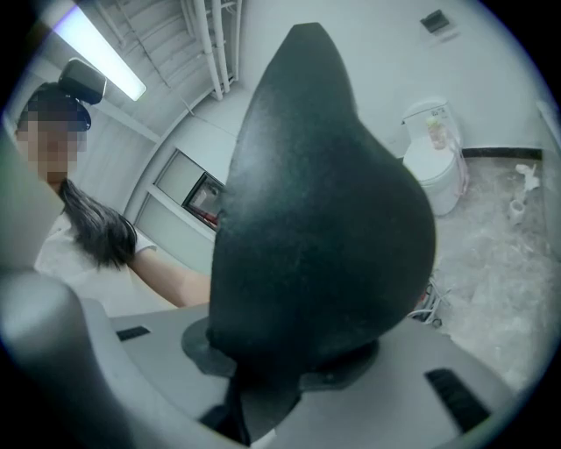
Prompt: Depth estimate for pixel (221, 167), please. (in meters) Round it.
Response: ~1.86 m

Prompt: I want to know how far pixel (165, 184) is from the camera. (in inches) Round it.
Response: ~74 in

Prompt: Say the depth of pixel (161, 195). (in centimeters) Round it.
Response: ~184 cm

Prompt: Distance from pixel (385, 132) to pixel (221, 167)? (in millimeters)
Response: ~2211 mm

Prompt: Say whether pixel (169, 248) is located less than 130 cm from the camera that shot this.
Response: No

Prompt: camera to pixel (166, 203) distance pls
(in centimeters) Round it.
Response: ~185 cm

